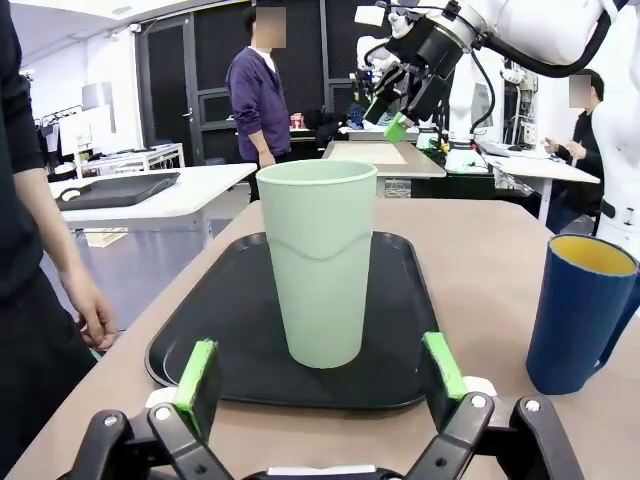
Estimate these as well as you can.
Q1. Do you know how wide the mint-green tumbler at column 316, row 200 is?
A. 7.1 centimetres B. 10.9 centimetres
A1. A

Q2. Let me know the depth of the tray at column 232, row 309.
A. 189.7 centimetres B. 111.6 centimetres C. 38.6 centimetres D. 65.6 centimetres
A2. C

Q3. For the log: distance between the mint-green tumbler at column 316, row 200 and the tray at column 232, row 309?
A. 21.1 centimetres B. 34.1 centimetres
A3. A

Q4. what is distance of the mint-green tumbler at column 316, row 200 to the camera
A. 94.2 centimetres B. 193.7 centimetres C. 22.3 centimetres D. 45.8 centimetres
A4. C

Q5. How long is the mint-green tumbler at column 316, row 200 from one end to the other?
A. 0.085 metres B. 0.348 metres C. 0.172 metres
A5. C

